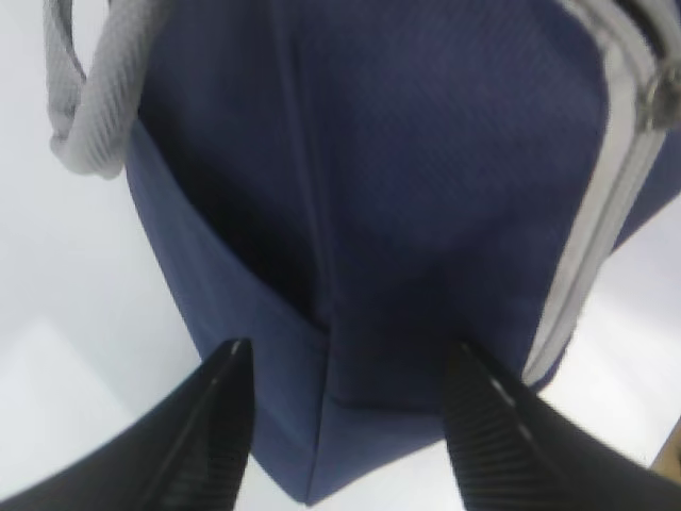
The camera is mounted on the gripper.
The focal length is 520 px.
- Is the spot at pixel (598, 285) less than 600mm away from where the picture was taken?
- Yes
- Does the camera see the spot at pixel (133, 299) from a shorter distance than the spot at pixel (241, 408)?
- No
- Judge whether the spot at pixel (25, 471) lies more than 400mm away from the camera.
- No
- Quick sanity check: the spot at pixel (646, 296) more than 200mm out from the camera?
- Yes
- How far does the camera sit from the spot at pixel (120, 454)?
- Roughly 74mm
